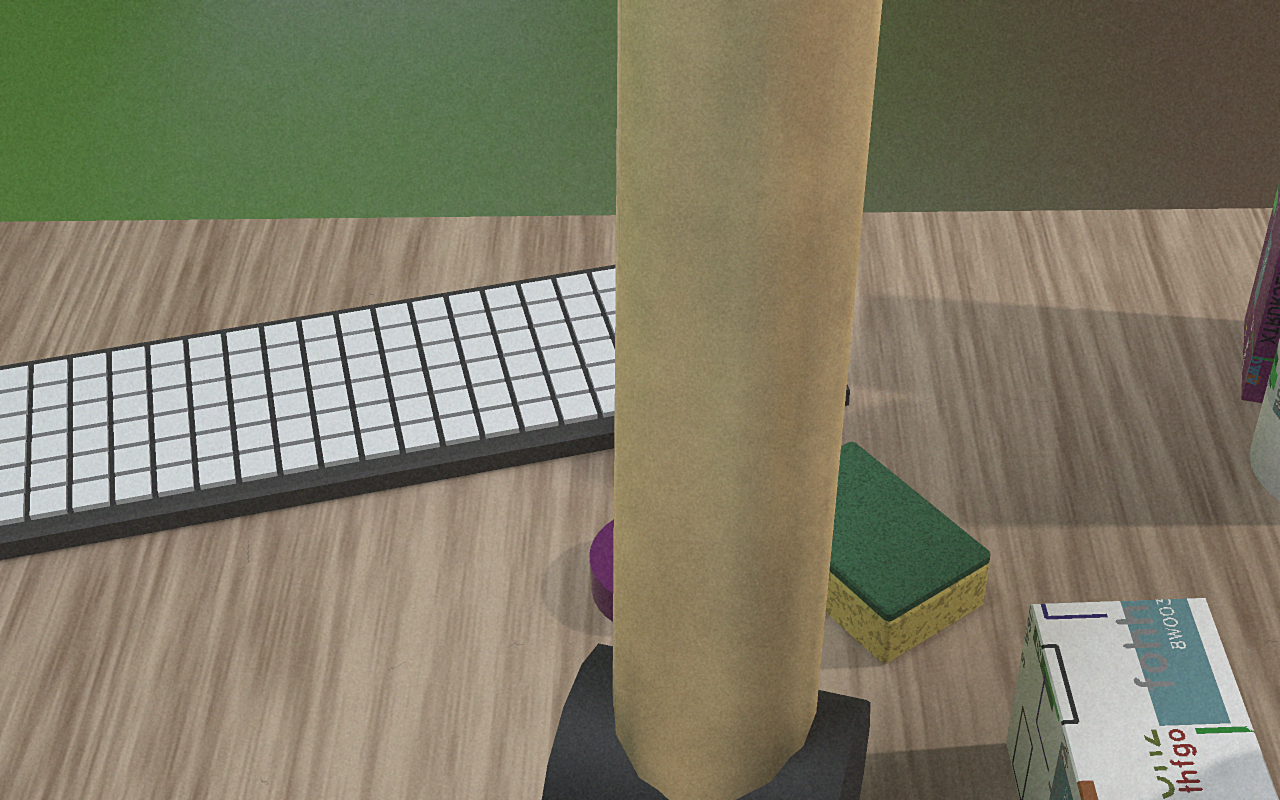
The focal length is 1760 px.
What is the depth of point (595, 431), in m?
0.835
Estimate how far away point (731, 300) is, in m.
0.439
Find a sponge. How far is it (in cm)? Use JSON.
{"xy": [897, 561], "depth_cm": 73.9}
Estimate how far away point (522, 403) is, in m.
0.849
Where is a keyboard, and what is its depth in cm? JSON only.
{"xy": [304, 410], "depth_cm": 84.6}
